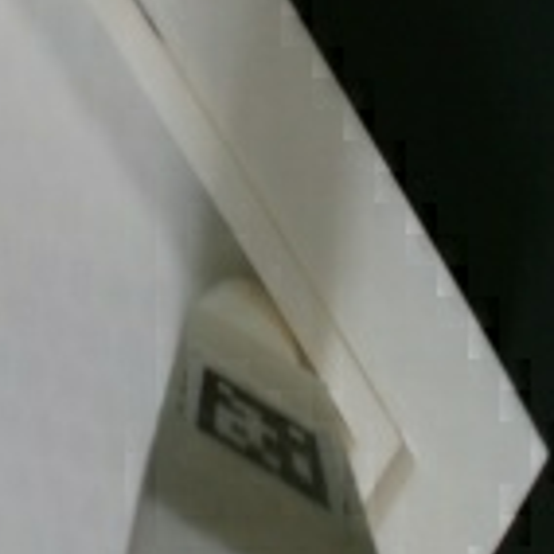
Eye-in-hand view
- What's the distance from my viewpoint to the spot at (208,134)?
a. 8.9 cm
b. 12.6 cm
- b.
- For my depth test, please say which of the spot at (415,138) and the spot at (193,48) is the farther object.
a. the spot at (193,48)
b. the spot at (415,138)
- b.
- The spot at (9,5): how much farther than the spot at (271,552)?
a. 34.8 cm
b. 12.7 cm
c. 7.7 cm
d. 21.0 cm
- c.
- At what distance from the camera does the spot at (87,239) appear?
a. 7.0 cm
b. 33.2 cm
c. 15.2 cm
- c.
- How far away from the viewer does the spot at (29,239) sit?
a. 5.3 cm
b. 10.7 cm
c. 7.5 cm
d. 15.1 cm
- d.
